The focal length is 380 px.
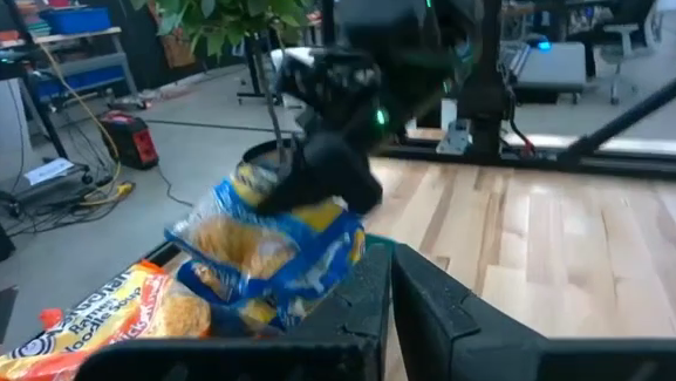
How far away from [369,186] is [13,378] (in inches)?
9.93

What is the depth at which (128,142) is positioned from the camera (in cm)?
309.1

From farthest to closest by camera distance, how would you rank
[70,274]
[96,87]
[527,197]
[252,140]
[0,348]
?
[96,87], [252,140], [70,274], [0,348], [527,197]

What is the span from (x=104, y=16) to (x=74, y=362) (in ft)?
15.884

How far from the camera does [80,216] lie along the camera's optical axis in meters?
2.548

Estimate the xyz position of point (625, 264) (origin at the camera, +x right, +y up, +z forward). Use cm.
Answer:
(33.2, -8.5, 41.9)

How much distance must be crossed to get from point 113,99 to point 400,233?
5.002 meters

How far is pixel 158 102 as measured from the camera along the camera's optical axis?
500.5 cm

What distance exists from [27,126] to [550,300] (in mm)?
3807

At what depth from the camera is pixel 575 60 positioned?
3.670ft

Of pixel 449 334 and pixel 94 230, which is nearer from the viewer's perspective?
pixel 449 334

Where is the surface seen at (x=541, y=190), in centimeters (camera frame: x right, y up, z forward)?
(32.4, 0.0, 58.6)

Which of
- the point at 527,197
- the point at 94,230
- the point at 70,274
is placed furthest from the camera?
the point at 94,230

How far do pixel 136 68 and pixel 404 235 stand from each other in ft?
17.129

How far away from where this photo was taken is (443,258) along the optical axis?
469 mm

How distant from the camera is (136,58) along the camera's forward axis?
15.634ft

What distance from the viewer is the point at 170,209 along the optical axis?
2.522m

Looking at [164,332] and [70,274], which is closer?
[164,332]

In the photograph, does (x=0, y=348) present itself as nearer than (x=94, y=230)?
Yes

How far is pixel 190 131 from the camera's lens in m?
3.934

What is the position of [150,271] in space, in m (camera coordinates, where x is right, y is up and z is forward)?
(-0.162, -0.070, 0.334)

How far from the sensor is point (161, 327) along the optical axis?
277mm

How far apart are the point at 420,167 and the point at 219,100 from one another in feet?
15.222
